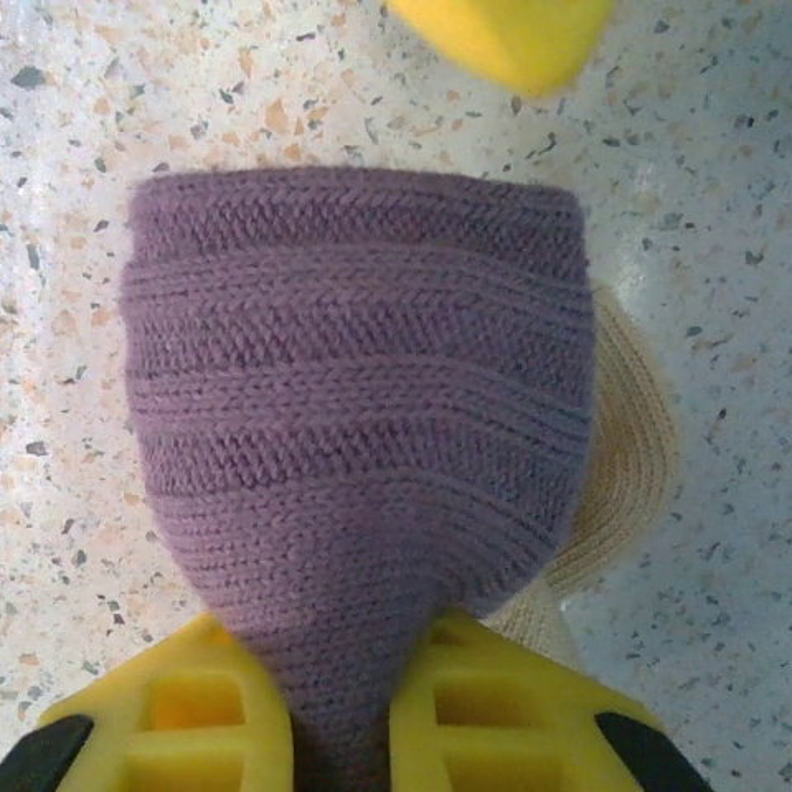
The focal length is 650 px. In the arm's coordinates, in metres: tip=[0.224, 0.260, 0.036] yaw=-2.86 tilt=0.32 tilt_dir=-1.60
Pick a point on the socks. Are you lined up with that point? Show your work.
Socks: pixel (355, 380)
Where the gripper would land: (325, 561)
Offset right in the picture ≈ 0.000 m
Offset up in the picture ≈ 0.041 m
Picture right, in the arm's axes = (cos(yaw), sin(yaw)) = (cos(-2.86), sin(-2.86)) = (-0.961, -0.278)
Picture up, in the arm's axes = (-sin(yaw), cos(yaw)) = (0.278, -0.961)
Move = offset right × picture right + offset up × picture up = 0.000 × (-0.961, -0.278) + 0.041 × (0.278, -0.961) = (0.011, -0.039) m
Goal = tip + move = (0.224, 0.260) + (0.011, -0.039) = (0.235, 0.221) m
Length of the move = √(0.011² + (-0.039)²) = 0.041 m
Lined up (within 0.02 m)? 0.041 ≥ 0.02, so no
